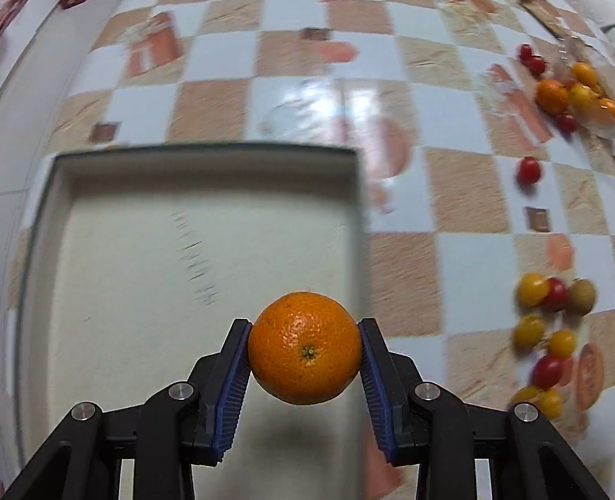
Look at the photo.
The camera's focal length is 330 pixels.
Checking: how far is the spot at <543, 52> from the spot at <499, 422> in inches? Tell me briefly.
Roughly 16.6 inches in a straight line.

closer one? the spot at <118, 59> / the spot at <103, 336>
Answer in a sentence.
The spot at <103, 336> is closer.

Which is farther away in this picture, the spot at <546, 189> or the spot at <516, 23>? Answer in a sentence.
That's the spot at <516, 23>.

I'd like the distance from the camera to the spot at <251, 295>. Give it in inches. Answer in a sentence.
It's 7.5 inches away.

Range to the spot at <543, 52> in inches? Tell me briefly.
Maybe 10.8 inches.

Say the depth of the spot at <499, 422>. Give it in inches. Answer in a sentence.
The spot at <499, 422> sits about 2.5 inches away.

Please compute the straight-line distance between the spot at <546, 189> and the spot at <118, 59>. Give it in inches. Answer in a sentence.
I'd say 15.9 inches.

